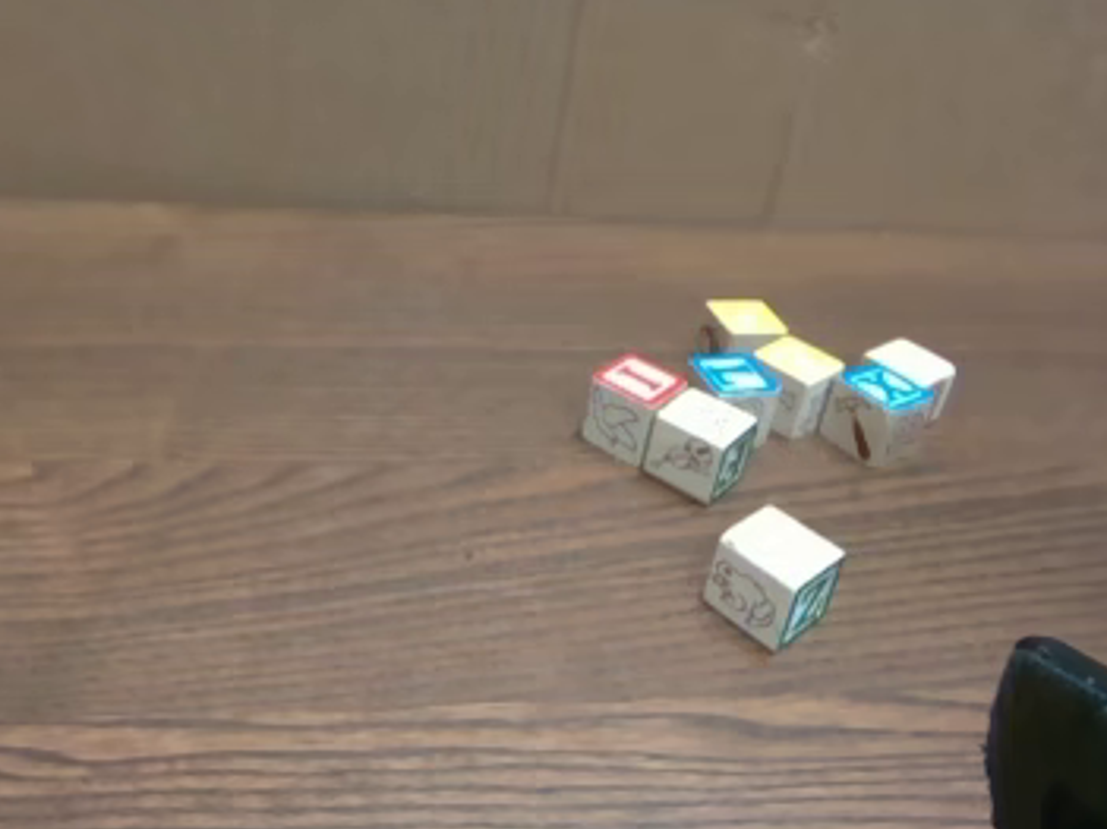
Looking at the picture, what's the actual width of the whitish block at pixel (x=774, y=575)?
1: 4.3 centimetres
2: 7.3 centimetres
3: 12.5 centimetres
=> 1: 4.3 centimetres
